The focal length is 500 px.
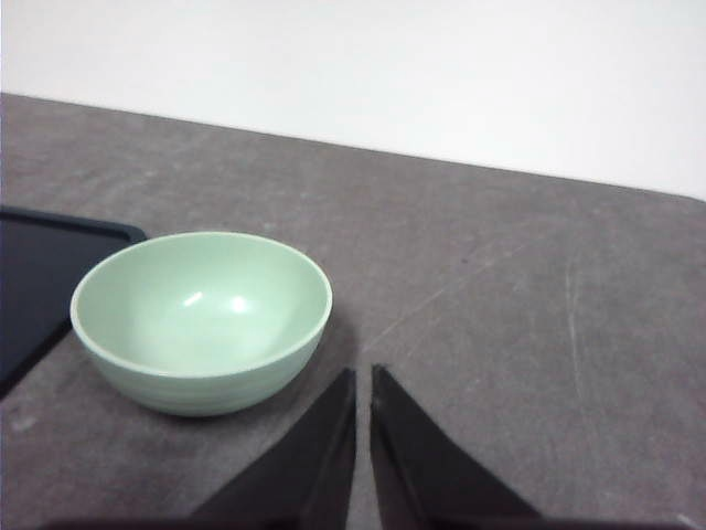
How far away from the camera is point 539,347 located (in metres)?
0.364

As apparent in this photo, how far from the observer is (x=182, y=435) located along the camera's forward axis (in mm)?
261

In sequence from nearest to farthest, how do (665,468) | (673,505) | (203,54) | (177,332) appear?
(673,505)
(665,468)
(177,332)
(203,54)

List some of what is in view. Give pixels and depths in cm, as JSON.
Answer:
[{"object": "bowl", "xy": [202, 318], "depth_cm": 34.2}]

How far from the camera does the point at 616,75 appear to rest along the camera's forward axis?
63.8 centimetres

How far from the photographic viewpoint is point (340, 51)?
0.651 meters

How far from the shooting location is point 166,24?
25.66 inches

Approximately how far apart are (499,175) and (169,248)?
0.493 metres

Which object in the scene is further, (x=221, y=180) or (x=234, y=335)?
(x=221, y=180)

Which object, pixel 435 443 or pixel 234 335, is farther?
pixel 234 335

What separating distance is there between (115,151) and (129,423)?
1.374ft

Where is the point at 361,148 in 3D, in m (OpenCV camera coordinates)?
(-0.002, -0.165, 0.712)

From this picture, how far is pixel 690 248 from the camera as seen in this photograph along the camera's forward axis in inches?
21.81

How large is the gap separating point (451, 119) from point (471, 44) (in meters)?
0.095

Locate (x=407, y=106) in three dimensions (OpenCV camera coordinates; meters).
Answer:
(0.061, -0.213, 0.679)

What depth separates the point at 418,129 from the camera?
0.694 meters

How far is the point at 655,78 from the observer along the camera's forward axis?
0.635 meters

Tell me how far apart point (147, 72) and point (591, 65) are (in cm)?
58.6
